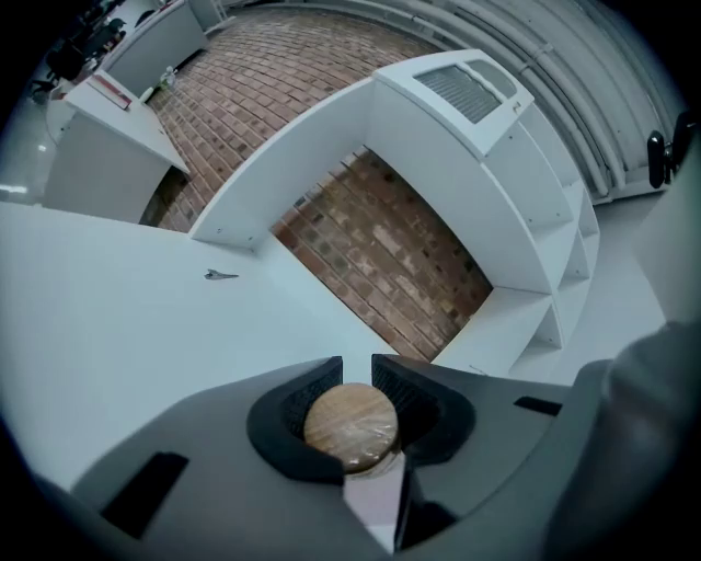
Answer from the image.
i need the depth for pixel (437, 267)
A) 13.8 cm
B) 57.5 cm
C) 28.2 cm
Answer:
B
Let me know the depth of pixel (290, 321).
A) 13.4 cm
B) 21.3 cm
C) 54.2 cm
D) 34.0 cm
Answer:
D
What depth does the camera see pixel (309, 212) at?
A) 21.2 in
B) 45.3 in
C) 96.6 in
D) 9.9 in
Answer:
A
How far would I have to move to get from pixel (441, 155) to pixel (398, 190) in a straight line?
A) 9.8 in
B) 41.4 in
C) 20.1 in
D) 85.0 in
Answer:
A
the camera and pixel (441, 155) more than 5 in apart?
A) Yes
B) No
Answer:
A
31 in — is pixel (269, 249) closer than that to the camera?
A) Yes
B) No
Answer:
A
